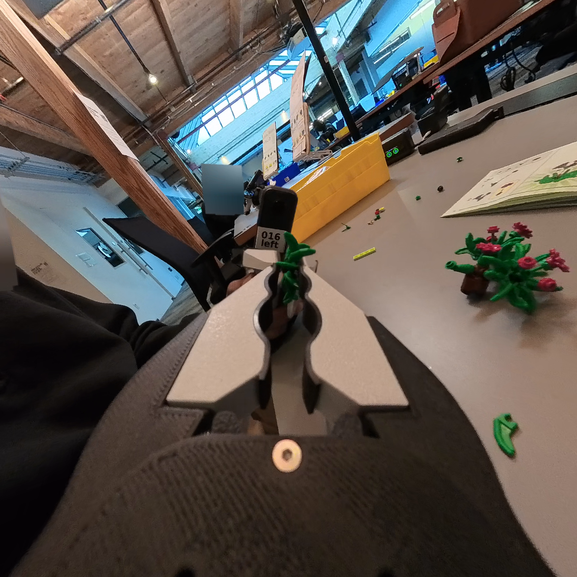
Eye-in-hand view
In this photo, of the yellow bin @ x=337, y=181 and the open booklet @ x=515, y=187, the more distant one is the yellow bin.
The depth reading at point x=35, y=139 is 3652 millimeters.
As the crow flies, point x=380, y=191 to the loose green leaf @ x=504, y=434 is 512 millimeters.
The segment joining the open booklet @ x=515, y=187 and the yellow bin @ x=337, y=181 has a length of 345 millimeters.
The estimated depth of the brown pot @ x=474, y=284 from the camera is 178 millimeters.
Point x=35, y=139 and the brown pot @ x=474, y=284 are 5727 millimeters apart.
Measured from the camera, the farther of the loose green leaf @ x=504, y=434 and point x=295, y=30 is point x=295, y=30.
